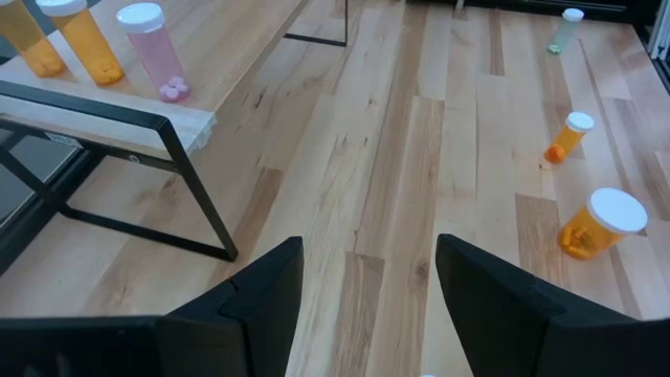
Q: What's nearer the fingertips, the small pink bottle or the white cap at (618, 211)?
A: The small pink bottle.
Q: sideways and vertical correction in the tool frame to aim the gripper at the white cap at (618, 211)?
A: Right by 23.6 cm / down by 6.1 cm.
